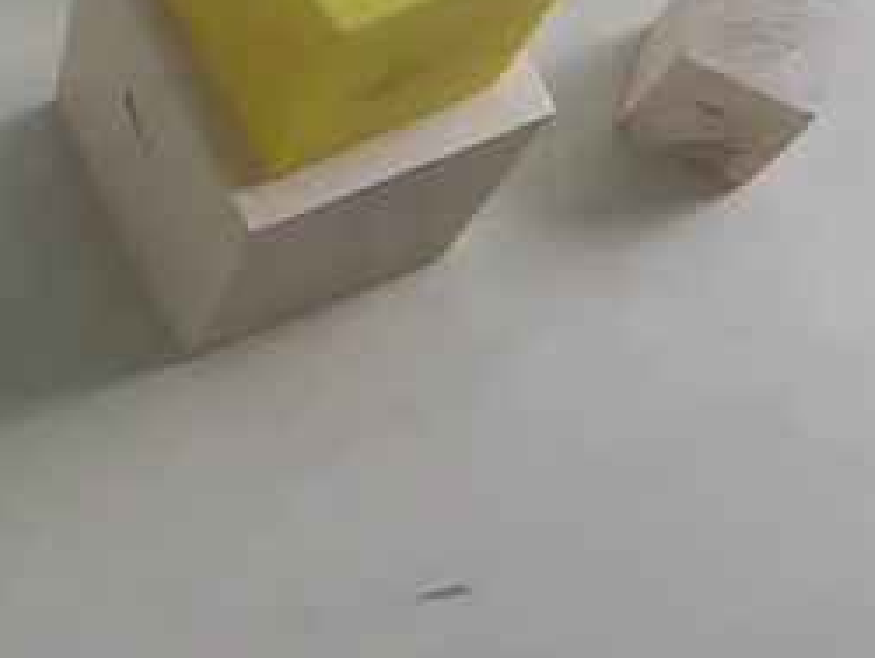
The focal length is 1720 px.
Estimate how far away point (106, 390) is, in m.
0.425
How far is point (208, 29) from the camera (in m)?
0.355
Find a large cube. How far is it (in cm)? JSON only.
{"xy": [236, 246], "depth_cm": 37.0}
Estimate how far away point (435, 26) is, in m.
0.328
